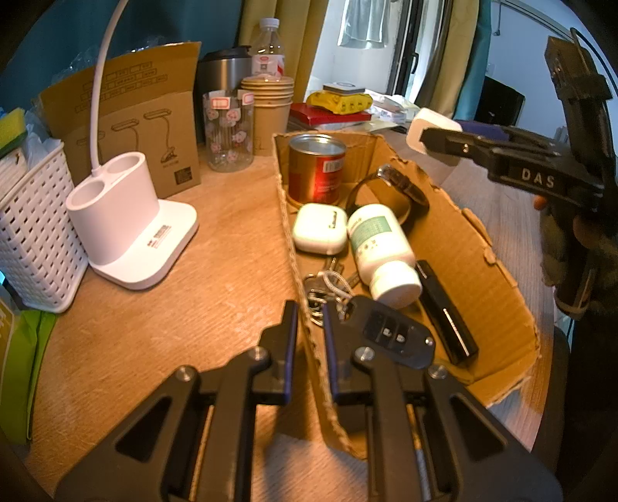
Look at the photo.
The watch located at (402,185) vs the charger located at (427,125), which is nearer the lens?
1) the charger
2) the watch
1
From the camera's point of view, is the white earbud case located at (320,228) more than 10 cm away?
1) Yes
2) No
1
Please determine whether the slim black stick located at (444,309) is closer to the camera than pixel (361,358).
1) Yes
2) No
2
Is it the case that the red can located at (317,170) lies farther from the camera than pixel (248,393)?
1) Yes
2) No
1
